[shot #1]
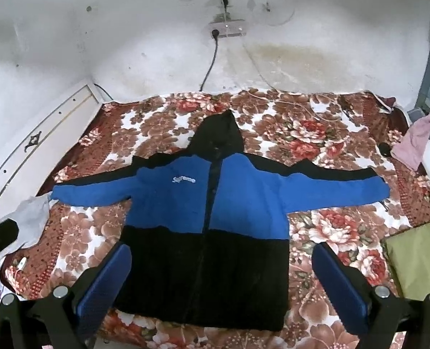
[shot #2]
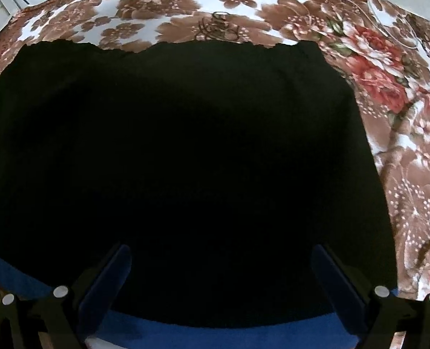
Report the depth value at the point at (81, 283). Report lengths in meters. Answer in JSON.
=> {"answer_m": 0.069}
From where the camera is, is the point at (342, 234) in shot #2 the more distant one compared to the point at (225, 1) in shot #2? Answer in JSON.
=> {"answer": false}
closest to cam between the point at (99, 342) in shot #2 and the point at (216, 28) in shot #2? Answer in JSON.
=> {"answer": "point at (99, 342) in shot #2"}
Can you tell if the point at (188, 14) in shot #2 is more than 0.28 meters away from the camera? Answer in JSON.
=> {"answer": true}
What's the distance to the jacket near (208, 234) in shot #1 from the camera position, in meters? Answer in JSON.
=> {"answer_m": 0.652}
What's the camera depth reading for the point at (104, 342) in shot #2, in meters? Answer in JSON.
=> {"answer_m": 0.124}
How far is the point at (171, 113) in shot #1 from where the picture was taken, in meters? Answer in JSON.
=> {"answer_m": 1.184}
